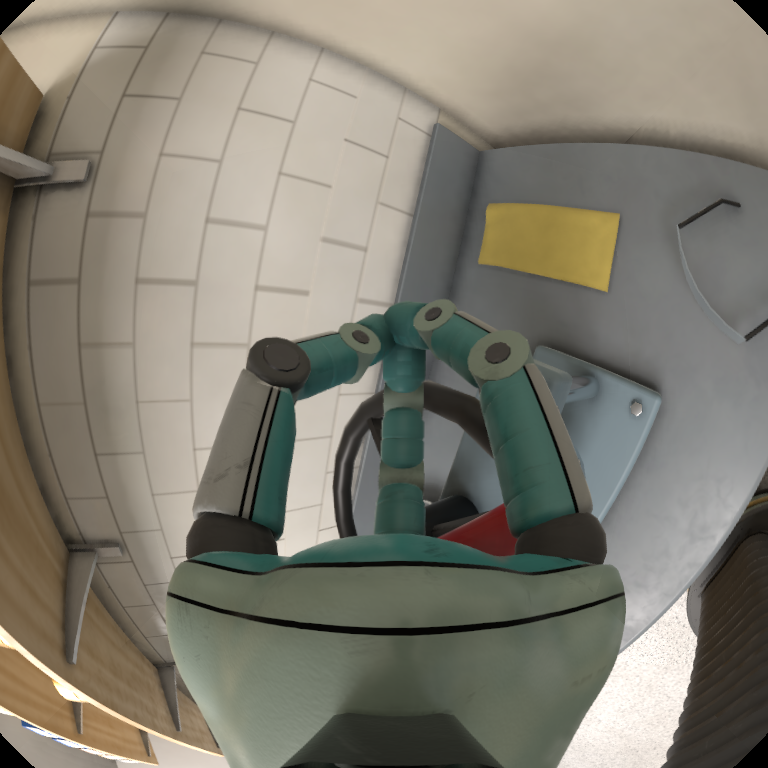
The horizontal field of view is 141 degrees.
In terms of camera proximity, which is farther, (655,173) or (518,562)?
(655,173)

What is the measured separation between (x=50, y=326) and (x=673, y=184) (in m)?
0.758

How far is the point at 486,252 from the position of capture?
0.455 meters

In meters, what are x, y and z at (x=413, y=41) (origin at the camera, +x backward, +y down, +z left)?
(-0.217, -0.424, -0.037)

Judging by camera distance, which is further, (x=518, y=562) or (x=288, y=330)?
(x=288, y=330)

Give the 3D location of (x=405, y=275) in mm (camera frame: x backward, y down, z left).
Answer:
(-457, -165, -33)

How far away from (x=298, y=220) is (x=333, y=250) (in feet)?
0.212

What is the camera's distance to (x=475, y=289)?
48.1 cm

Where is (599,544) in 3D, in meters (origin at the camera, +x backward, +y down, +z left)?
(-0.041, 0.029, -0.038)

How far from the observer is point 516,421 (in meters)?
0.063

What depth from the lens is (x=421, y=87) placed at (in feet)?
1.061

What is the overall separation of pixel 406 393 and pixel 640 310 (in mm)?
345

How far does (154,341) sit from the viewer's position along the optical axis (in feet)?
0.979

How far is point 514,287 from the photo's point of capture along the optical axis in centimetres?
42.3

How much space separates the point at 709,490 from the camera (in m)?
0.200

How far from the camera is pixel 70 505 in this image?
26.7 centimetres

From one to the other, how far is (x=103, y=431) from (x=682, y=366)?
703mm

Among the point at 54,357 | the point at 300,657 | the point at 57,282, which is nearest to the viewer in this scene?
the point at 300,657

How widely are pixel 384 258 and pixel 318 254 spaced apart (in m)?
0.106

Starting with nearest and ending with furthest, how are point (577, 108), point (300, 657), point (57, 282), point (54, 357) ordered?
point (300, 657)
point (57, 282)
point (54, 357)
point (577, 108)

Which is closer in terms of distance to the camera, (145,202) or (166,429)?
(145,202)

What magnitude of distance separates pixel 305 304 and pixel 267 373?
1.141ft

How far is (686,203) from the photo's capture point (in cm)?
20.0
